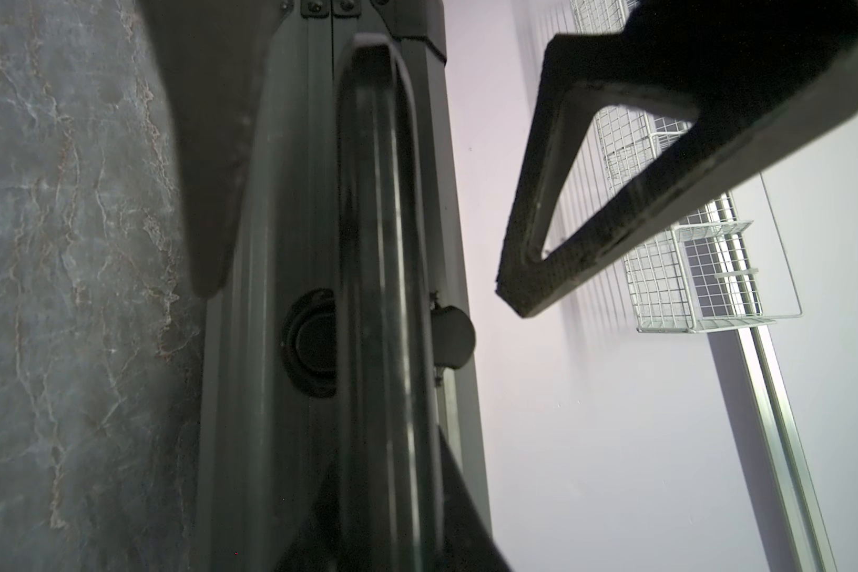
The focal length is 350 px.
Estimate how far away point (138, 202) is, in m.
0.22
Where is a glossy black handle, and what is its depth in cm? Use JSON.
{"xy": [390, 463], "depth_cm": 5.5}
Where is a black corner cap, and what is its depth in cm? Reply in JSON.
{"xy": [407, 3], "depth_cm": 15.0}
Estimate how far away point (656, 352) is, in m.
0.50
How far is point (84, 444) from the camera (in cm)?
18.0
